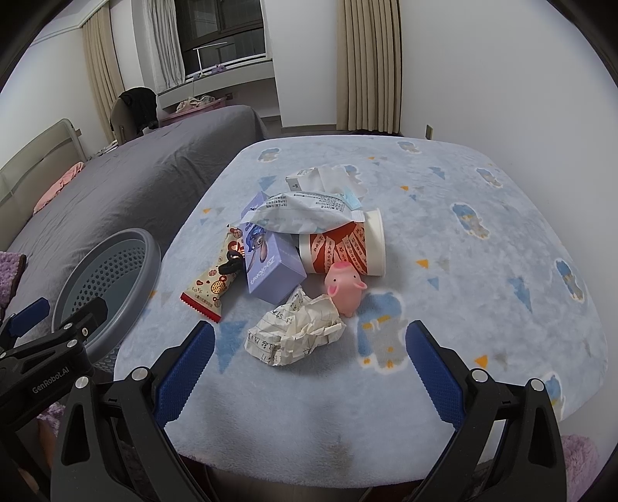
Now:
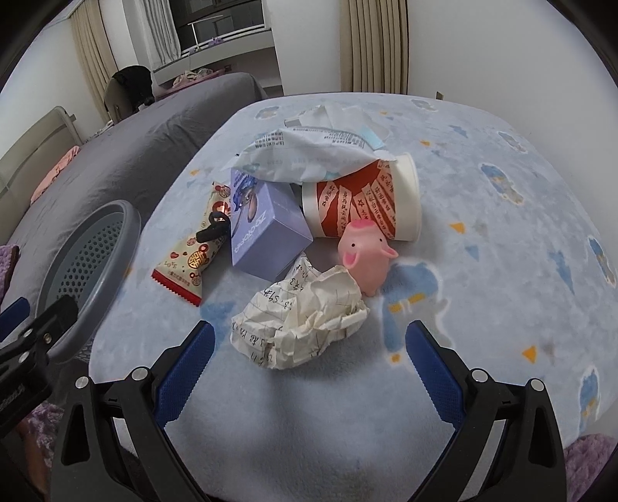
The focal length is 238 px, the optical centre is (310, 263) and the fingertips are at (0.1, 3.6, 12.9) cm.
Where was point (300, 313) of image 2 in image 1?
[297, 326]
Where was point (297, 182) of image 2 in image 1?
[296, 233]
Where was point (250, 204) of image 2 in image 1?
[261, 248]
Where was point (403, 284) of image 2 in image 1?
[373, 308]
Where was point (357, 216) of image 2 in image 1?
[338, 258]
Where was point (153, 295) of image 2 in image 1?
[178, 314]
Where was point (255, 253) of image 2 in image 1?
[266, 285]
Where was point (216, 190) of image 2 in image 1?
[231, 232]
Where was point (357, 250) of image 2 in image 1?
[337, 284]
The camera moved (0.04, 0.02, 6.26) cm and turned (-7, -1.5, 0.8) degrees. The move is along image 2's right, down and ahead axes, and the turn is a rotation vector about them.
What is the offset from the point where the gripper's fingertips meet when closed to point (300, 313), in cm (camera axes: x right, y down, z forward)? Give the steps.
In image 1: (297, 326)
Lens distortion: small
With the camera's turn undone = (297, 326) rotated by (7, 1.5, -0.8) degrees = (304, 296)
Shift in y = 296 - 313 = -17 px
Pixels from centre = 296 - 263 = 33 px
Depth = (focal length * move down - pixels from centre * move ahead) / shift = (238 * 0.02 - 33 * 6.26) / (-17) = (4.76 - 206.58) / (-17) = -201.82 / (-17) = 11.9 cm
Right of the camera = (x - centre x) * depth / focal length = (300 - 310) * 11.9 / 238 = -0.5 cm
Down from the camera = (y - centre y) * depth / focal length = (313 - 263) * 11.9 / 238 = 2.5 cm
Offset = (right, down, depth) - fingertips = (-0.5, 2.5, 11.9) - (0.1, 3.6, 12.9) = (-0.6, -1.1, -1.0) cm
Is that point where the fingertips would close? maybe
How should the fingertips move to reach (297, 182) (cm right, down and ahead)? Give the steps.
In image 1: (296, 233)
Lens distortion: too large to triangulate
Estimated depth ≈ 15.3 cm
Right of the camera ≈ -0.8 cm
Down from the camera ≈ -5.5 cm
Offset = (right, down, depth) - fingertips = (-0.8, -5.5, 15.3) - (0.1, 3.6, 12.9) = (-0.9, -9.1, 2.4) cm
Is that point where the fingertips would close? no
